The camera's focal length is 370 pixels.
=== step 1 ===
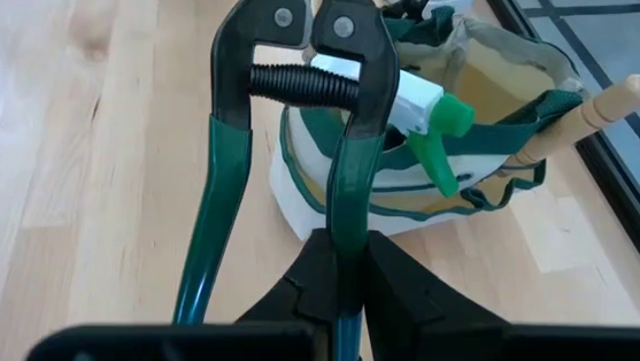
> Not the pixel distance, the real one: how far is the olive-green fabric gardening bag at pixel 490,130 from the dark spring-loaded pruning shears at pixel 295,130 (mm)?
approx 109 millimetres
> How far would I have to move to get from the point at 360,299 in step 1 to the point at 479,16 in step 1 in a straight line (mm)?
About 501 millimetres.
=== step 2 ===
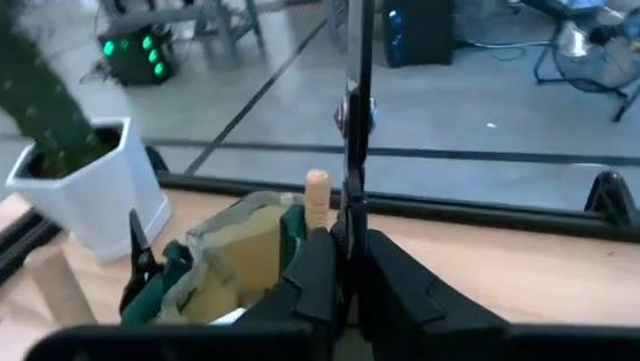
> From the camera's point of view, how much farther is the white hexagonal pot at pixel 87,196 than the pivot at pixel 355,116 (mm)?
Just about 315 millimetres.
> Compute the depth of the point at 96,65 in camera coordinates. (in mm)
Around 3889 millimetres.
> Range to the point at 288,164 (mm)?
2062 millimetres from the camera.
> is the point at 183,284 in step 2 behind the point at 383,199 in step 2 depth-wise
no
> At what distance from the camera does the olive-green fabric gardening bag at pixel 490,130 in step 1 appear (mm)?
It's about 208 millimetres away.
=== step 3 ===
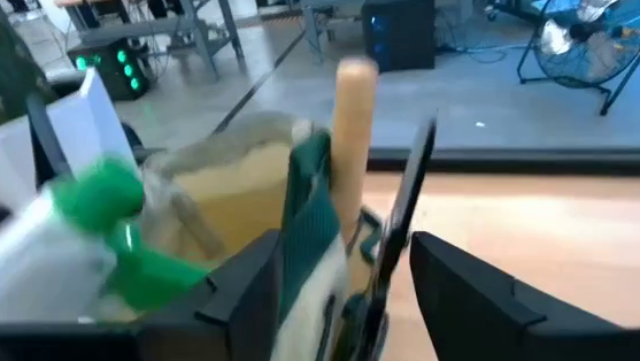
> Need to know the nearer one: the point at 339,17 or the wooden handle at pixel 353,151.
The wooden handle at pixel 353,151, it seems.
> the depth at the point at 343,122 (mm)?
Somewhere near 165 millimetres.
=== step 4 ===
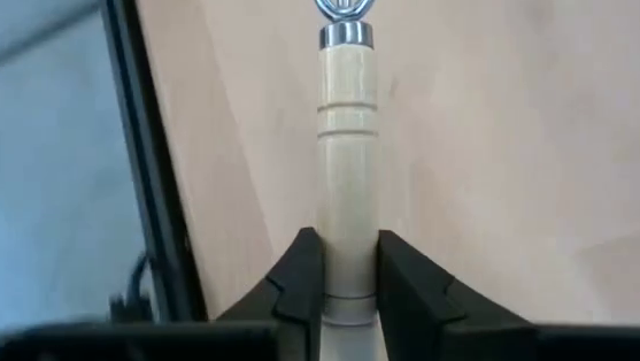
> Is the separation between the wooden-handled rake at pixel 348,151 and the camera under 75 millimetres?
no
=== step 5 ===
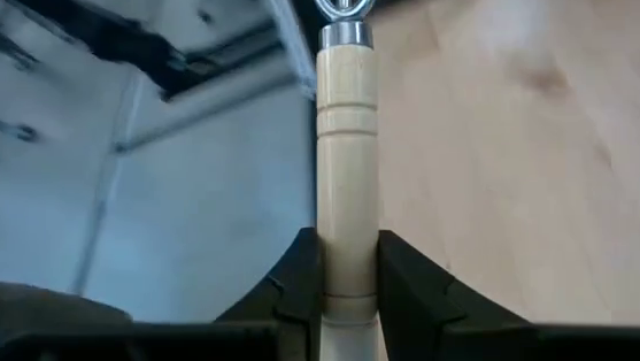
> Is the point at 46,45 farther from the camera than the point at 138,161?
yes
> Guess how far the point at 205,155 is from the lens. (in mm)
About 1881 millimetres from the camera.
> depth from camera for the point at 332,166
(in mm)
Looks like 98 millimetres.
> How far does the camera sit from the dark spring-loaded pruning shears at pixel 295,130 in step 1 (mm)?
218 millimetres, roughly.
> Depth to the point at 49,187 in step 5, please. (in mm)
The depth is 2436 millimetres.
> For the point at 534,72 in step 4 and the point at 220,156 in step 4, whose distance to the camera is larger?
The point at 220,156 in step 4 is the more distant one.
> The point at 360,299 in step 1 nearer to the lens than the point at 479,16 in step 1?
yes
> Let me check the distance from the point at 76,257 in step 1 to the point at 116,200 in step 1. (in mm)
Approximately 54 millimetres.
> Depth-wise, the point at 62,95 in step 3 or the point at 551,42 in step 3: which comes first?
The closer one is the point at 62,95 in step 3.
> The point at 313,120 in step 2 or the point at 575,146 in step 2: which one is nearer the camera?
The point at 575,146 in step 2 is closest.
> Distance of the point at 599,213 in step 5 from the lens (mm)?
It's 281 millimetres away.
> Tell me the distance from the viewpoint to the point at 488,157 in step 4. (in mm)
It's 187 millimetres away.
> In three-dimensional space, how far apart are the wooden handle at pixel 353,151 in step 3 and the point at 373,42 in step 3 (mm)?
I get 2655 millimetres.
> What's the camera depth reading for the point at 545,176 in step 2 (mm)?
1641 millimetres or so.
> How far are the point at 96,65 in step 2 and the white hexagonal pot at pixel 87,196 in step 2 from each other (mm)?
I get 4255 millimetres.
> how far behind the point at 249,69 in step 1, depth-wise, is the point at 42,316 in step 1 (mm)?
173 millimetres more distance.
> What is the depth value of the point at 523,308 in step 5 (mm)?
Approximately 274 millimetres.
